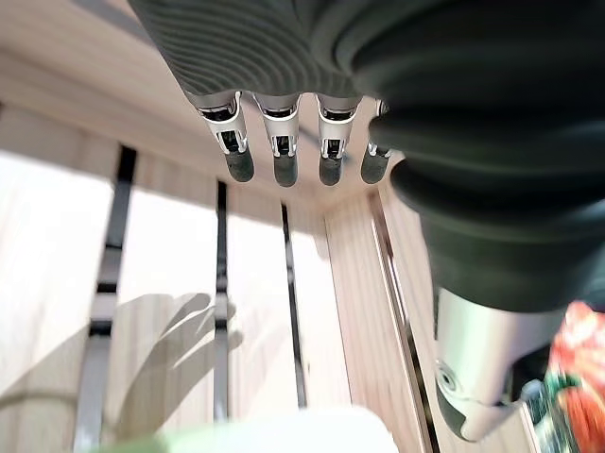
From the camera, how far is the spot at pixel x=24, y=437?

It's roughly 12.4 centimetres from the lens.

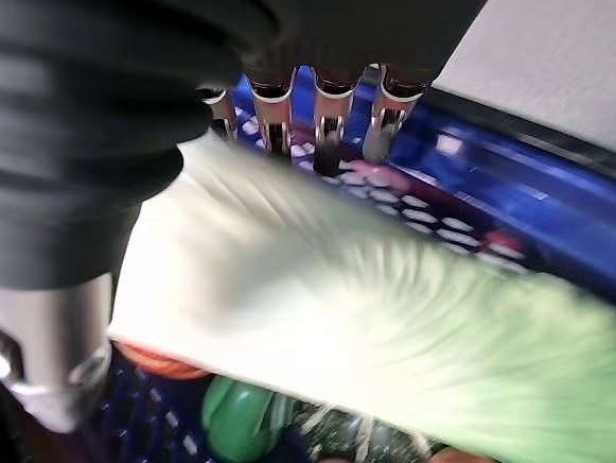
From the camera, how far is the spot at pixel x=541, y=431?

It's roughly 12.4 centimetres from the lens.

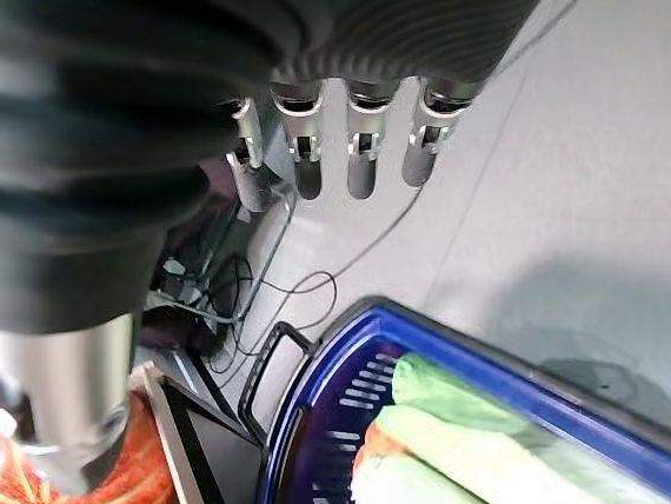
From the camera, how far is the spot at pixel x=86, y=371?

It's roughly 4.8 centimetres from the lens.

